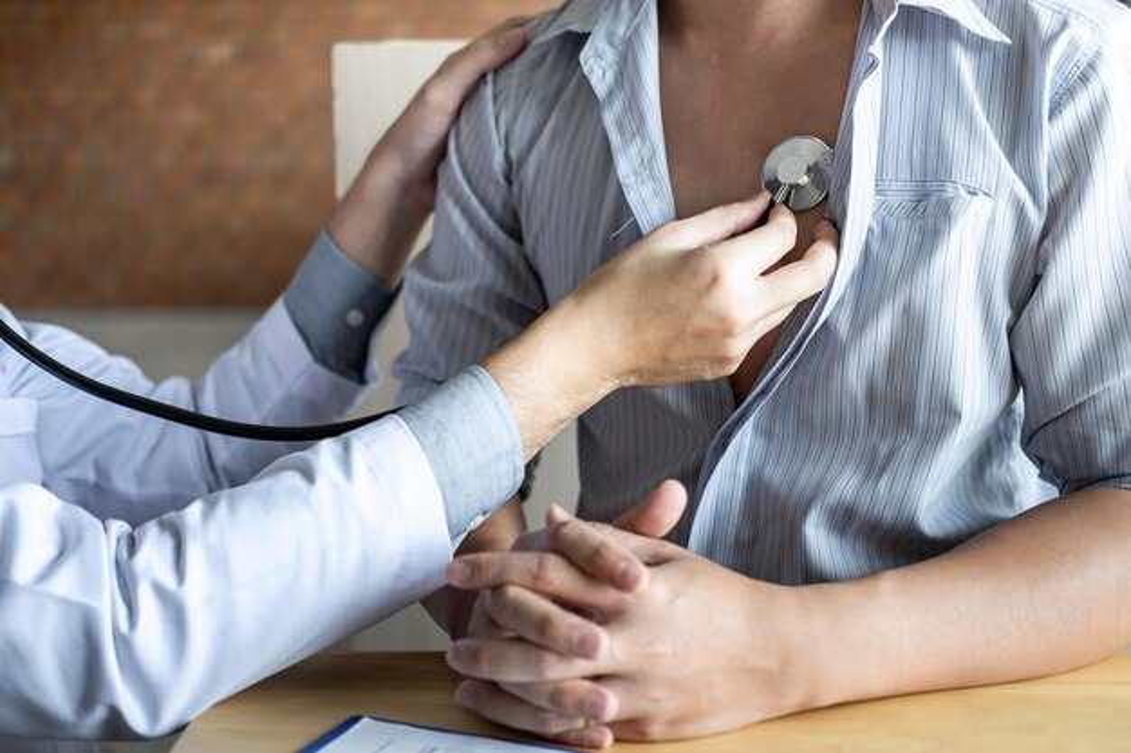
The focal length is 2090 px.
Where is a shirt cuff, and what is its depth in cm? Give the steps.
Location: (468, 446)
Edges: (458, 376), (479, 522)
Size in pixels = √((479 - 458)² + (522 - 376)²) = 148 px
True size ≈ 9.5 cm
Depth = focal length × true size / size in pixels = 2090 × 9.5 / 148 = 134.2 cm
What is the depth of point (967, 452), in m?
1.50
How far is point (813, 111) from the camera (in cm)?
154.3
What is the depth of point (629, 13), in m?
1.62
